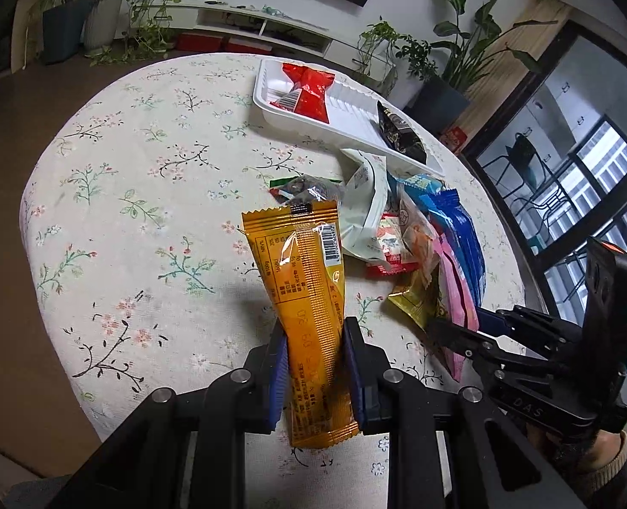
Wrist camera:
camera to the red packet at (x=307, y=88) distance pls
Use a full sentence.
As far as I can tell, the red packet at (x=307, y=88) is 267mm from the camera.
What's the z-distance of the orange snack packet at (x=305, y=284) from the camera? Use a full sentence.
From the lens, the orange snack packet at (x=305, y=284) is about 111mm away.
how much further is the point at (x=531, y=221) than the point at (x=119, y=286) from the cam
Use a full sentence.
With the point at (x=119, y=286) set to zero depth, the point at (x=531, y=221) sits at 1887mm.
More than 200mm between the camera and the dark packet at (x=399, y=133)?
Yep.
how far away is the white tray at (x=350, y=110) from the camera in this shot
Use a full sentence.
In camera coordinates, the white tray at (x=350, y=110) has a depth of 382mm.
Guess how far the point at (x=141, y=113) is from the lens. Use a full sentence.
In camera coordinates, the point at (x=141, y=113) has a depth of 199mm.
how far away is the dark packet at (x=399, y=133) from the orange snack packet at (x=305, y=284)
Use a full sentence.
The estimated distance from the dark packet at (x=399, y=133) to the orange snack packet at (x=305, y=284) is 324mm.
